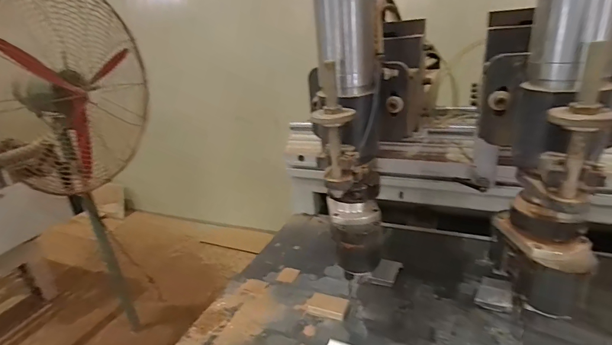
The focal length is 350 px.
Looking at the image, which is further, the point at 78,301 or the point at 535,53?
the point at 78,301

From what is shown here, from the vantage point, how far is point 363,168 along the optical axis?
0.503 meters

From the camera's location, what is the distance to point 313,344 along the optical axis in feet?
1.904

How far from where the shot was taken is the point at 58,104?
1112 millimetres

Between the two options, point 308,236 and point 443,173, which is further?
point 308,236

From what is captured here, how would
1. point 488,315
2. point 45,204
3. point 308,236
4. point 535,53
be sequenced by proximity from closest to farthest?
1. point 535,53
2. point 488,315
3. point 308,236
4. point 45,204

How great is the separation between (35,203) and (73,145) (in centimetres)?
43.9

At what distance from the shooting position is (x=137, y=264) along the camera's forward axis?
1.917 metres

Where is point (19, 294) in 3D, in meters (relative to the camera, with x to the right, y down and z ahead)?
(-1.610, 0.688, 1.966)

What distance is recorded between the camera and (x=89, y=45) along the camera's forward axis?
1.070 meters

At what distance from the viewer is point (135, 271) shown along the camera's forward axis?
1.868 m

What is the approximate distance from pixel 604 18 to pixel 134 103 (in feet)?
4.505

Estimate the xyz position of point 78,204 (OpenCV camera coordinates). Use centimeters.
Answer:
(-92.9, 13.2, 142.7)

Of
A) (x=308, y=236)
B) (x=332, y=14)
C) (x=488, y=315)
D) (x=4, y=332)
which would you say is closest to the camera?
(x=332, y=14)

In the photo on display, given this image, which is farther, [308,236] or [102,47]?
[102,47]

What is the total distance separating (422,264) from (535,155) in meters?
0.492

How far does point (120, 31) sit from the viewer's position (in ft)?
4.272

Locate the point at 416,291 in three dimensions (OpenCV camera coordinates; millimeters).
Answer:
(217, 233, 685)

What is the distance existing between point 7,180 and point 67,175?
28.8 centimetres

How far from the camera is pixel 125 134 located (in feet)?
4.355

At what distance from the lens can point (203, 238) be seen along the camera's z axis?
231.8 cm

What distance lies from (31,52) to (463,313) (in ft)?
3.990

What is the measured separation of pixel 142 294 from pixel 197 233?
2.048 feet
